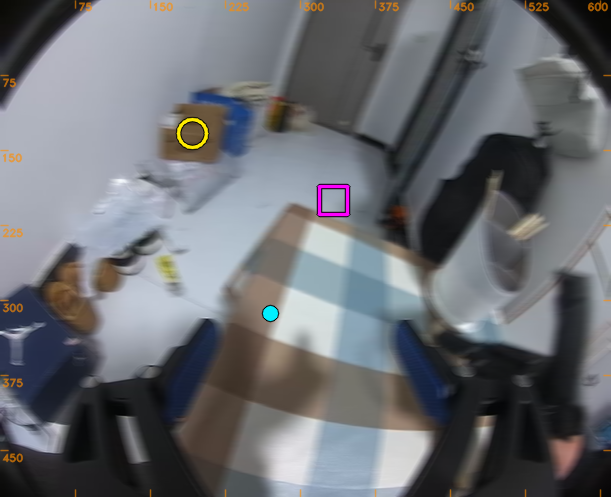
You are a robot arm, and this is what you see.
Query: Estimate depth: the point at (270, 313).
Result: Approx. 0.224 m.
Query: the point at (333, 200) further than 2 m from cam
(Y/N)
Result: N.
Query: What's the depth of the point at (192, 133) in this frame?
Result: Approx. 0.765 m.
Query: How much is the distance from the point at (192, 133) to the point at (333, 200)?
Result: Approx. 0.758 m.
